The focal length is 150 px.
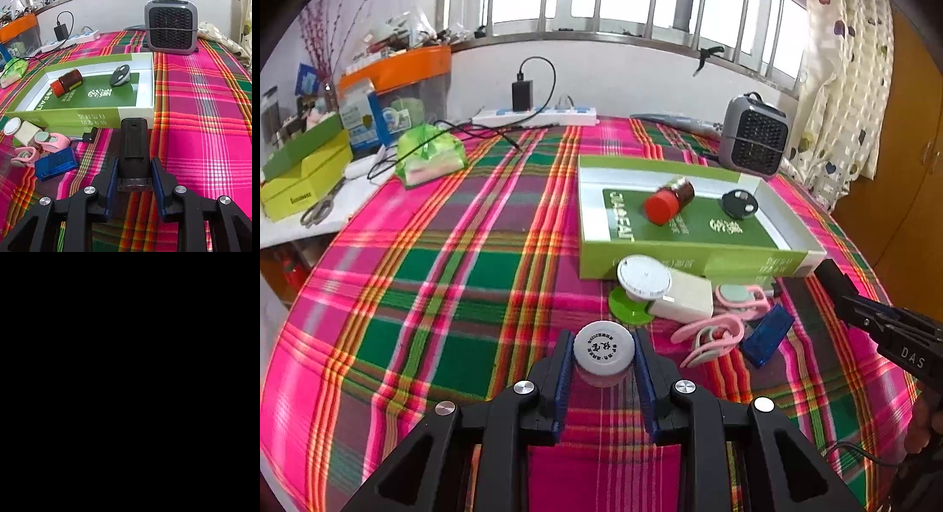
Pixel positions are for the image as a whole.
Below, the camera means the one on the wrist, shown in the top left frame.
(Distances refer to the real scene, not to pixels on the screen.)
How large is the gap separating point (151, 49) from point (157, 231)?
1.134ft

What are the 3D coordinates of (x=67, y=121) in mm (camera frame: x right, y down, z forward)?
(-75, -6, 181)

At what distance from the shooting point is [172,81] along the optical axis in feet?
0.77

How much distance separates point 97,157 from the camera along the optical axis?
0.529 feet

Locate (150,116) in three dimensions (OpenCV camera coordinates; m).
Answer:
(0.026, -0.010, 0.158)

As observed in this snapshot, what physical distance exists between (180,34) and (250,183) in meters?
0.30

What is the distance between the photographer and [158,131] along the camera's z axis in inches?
6.78

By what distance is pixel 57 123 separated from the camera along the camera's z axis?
186 mm

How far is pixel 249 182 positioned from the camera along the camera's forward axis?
10.9 cm

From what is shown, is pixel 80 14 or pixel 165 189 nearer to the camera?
pixel 165 189

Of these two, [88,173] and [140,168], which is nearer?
[140,168]

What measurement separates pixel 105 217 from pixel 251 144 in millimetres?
181

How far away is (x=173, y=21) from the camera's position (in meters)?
0.24

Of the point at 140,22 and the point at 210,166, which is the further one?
the point at 140,22

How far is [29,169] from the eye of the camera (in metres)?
0.16

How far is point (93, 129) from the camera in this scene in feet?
0.58

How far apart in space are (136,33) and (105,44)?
13.9 cm
